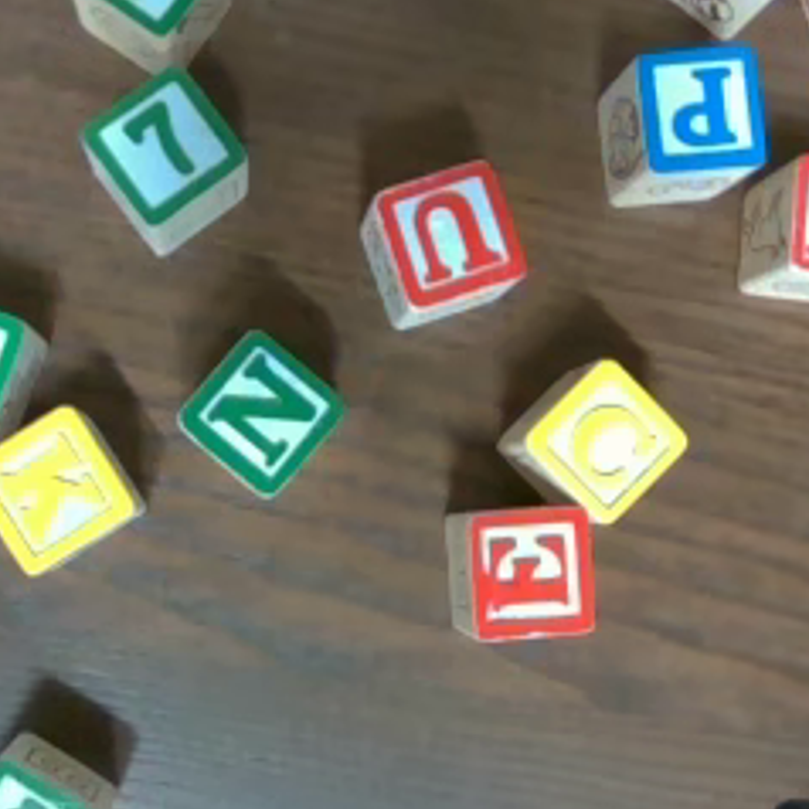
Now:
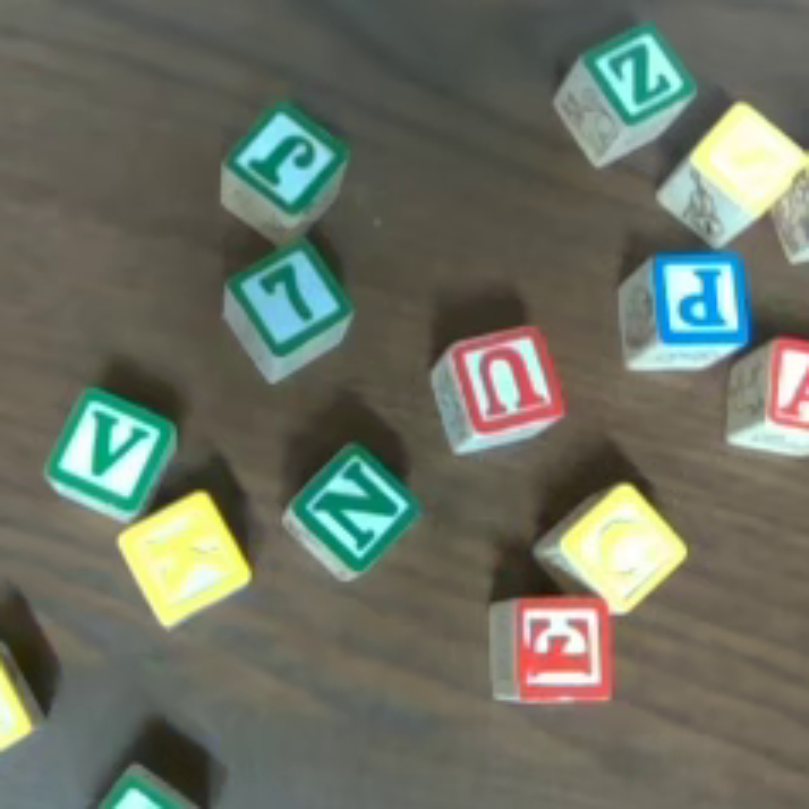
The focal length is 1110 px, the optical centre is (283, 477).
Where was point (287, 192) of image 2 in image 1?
[152, 4]
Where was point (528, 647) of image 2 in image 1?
[489, 574]
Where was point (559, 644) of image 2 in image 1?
[527, 567]
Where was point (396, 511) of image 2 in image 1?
[314, 414]
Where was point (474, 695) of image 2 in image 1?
[430, 625]
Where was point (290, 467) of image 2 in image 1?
[187, 360]
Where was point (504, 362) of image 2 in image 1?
[447, 211]
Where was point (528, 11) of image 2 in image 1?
out of view
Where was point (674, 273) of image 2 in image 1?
[667, 77]
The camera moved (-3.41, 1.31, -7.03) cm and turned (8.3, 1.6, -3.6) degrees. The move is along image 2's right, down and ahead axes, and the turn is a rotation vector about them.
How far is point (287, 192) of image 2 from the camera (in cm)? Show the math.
In image 1: (152, 4)
Lens distortion: small
With the camera's turn undone = (152, 4) rotated by (-8.3, -1.6, 3.6) degrees = (151, 175)
Shift in x = 151 - 287 = -136 px
Pixels from centre = 151 - 283 = -132 px
Depth = (focal length * move right - pixels from centre * move ahead) / shift = (1110 * (-3.41) - (-132) * (-7.03)) / (-136) = (-3785.1 - 927.96) / (-136) = -4713.06 / (-136) = 34.7 cm
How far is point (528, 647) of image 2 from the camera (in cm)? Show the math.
In image 1: (489, 574)
Lens distortion: small
With the camera's turn undone = (489, 574) rotated by (-8.3, -1.6, 3.6) degrees = (450, 750)
Shift in y = 750 - 647 = 103 px
Pixels from centre = 750 - 477 = 273 px
Depth = (focal length * move down - pixels from centre * move ahead) / shift = (1110 * 1.31 - 273 * (-7.03)) / 103 = (1454.1 - (-1919.19)) / 103 = 3373.29 / 103 = 32.8 cm
